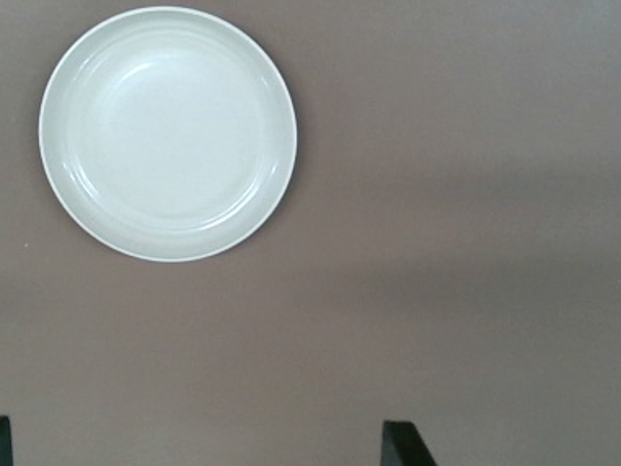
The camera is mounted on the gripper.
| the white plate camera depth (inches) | 20 |
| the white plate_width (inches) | 8 |
